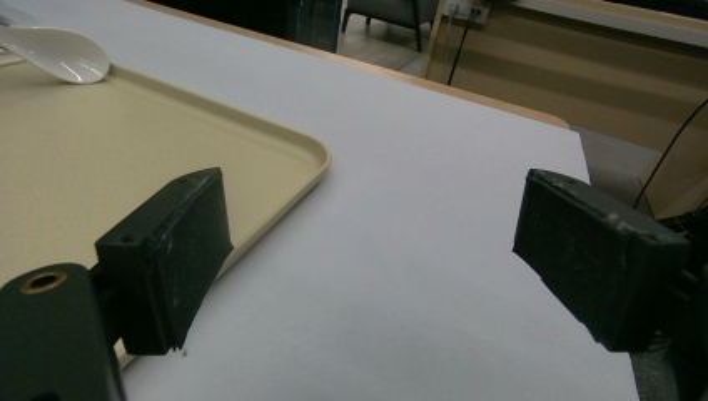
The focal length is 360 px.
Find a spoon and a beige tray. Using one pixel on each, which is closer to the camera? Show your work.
Spoon: pixel (60, 50), depth ≈ 32.0 cm
Beige tray: pixel (102, 139), depth ≈ 25.7 cm
Compare the depths: 25.7 < 32.0
Closer: beige tray
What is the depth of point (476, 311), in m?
0.186
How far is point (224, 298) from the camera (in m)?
0.172
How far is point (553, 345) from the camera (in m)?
0.176
